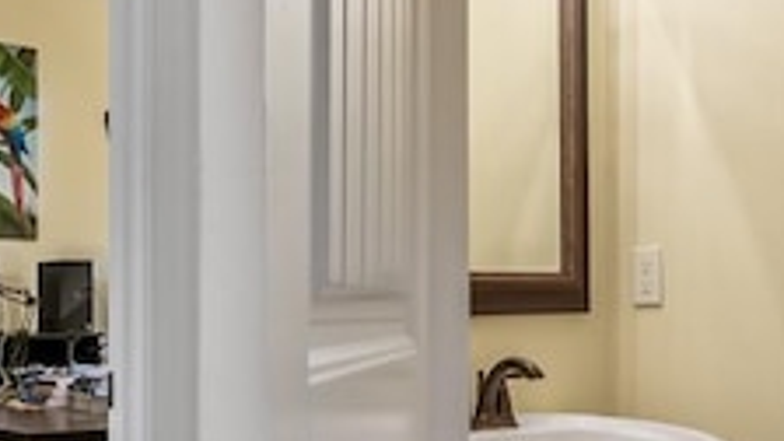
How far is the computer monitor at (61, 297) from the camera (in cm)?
470.3
